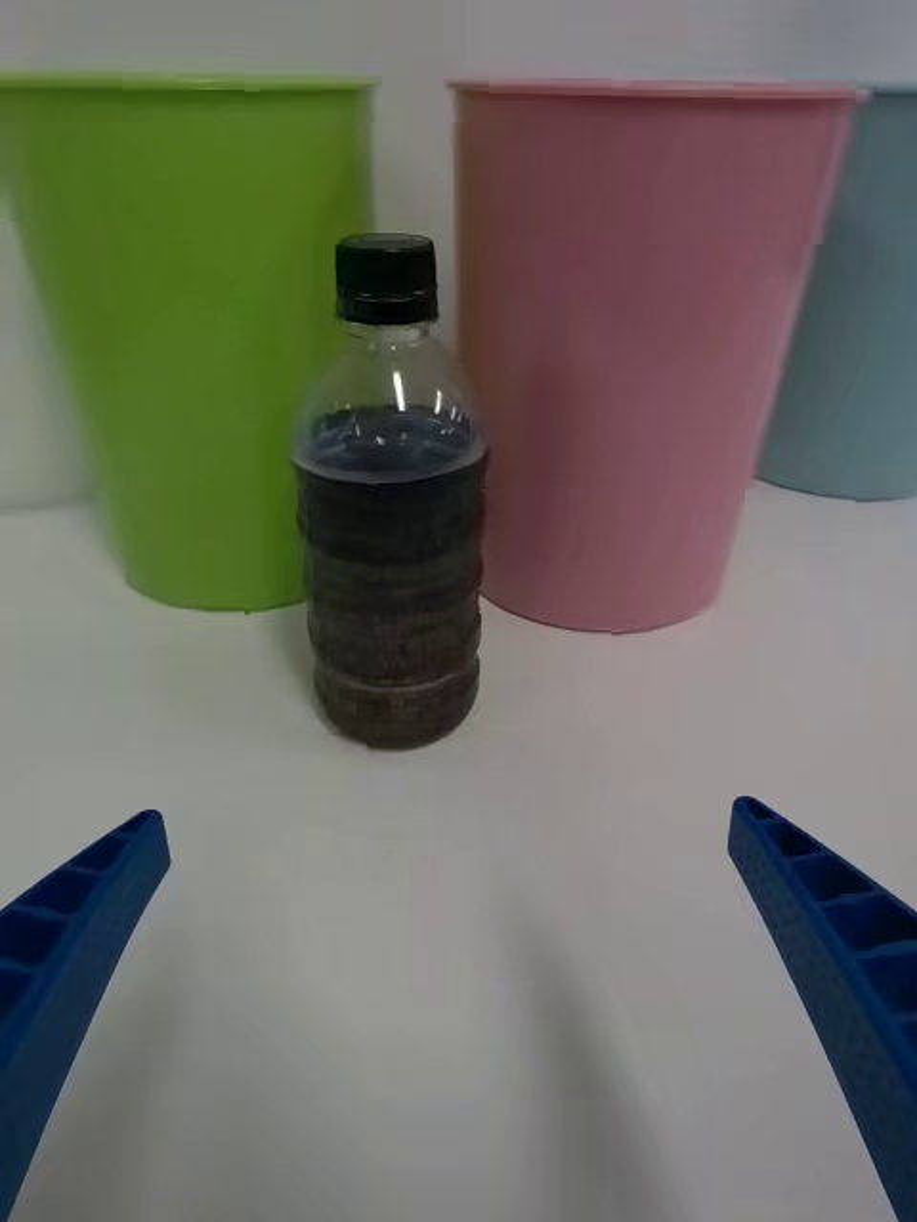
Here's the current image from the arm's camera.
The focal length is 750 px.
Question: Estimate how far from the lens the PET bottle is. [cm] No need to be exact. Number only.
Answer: 24

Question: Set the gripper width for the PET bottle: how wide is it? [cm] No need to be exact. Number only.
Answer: 6

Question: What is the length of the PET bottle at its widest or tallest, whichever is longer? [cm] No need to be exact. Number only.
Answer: 18

